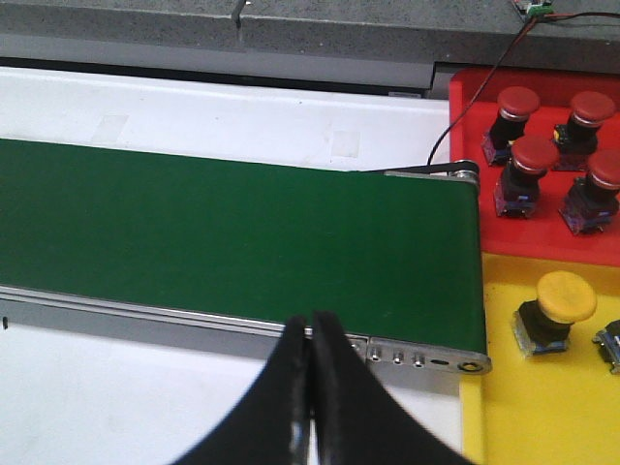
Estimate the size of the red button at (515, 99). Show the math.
Physical size ≈ 3.5 cm
Endpoints: (500, 93), (537, 108)
Size in the image = √((537 − 500)² + (108 − 93)²) = 40 px
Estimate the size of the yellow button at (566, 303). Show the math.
Physical size ≈ 3.6 cm
Endpoints: (566, 271), (566, 323)
Size in the image = 323 − 271 = 52 px
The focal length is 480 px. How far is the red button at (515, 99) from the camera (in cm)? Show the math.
Depth = focal length × physical size ÷ size in the image = 480 × 3.5 ÷ 40 = 42.0 cm
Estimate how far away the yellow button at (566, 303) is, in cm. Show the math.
Depth = focal length × physical size ÷ size in the image = 480 × 3.6 ÷ 52 = 33.2 cm
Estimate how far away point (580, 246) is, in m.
0.433
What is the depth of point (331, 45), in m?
0.525
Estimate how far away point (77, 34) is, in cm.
57.4
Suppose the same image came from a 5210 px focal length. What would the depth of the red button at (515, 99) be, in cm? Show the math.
Depth = focal length × physical size ÷ size in the image = 5210 × 3.5 ÷ 40 = 455.9 cm
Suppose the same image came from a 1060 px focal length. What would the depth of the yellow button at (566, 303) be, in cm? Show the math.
Depth = focal length × physical size ÷ size in the image = 1060 × 3.6 ÷ 52 = 73.4 cm
